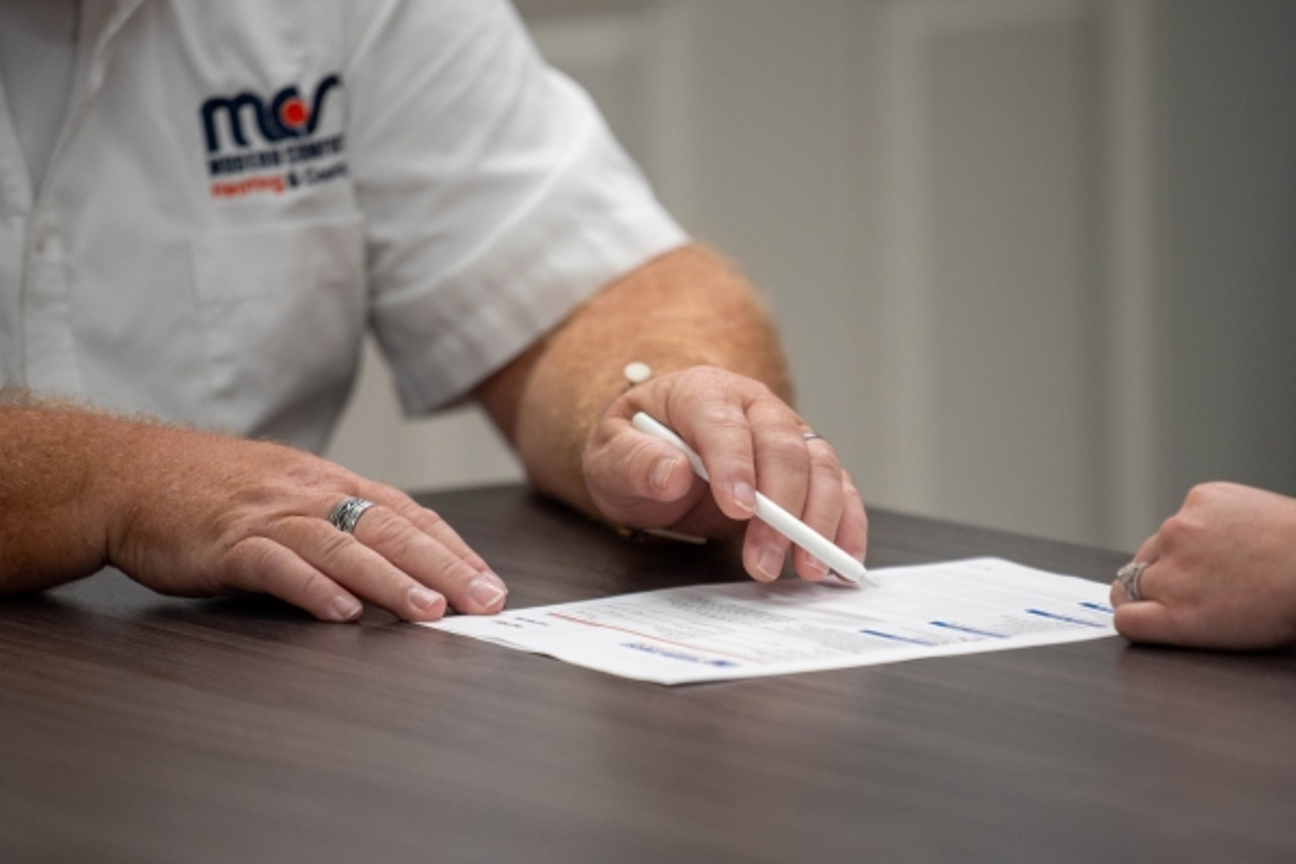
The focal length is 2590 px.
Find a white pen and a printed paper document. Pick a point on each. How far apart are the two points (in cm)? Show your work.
White pen: pixel (770, 513), depth ≈ 126.1 cm
Printed paper document: pixel (804, 623), depth ≈ 119.1 cm
Gap across the image ≈ 5.0 cm
Depth gap = 126.1 - 119.1 = 7.0 cm
Total distance = sqrt(gap across the image^2 + depth gap^2) = sqrt(5.0^2 + 7.0^2) = 8.6 cm
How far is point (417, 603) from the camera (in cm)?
119.5
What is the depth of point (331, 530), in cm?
122.0
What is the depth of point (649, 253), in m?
1.734
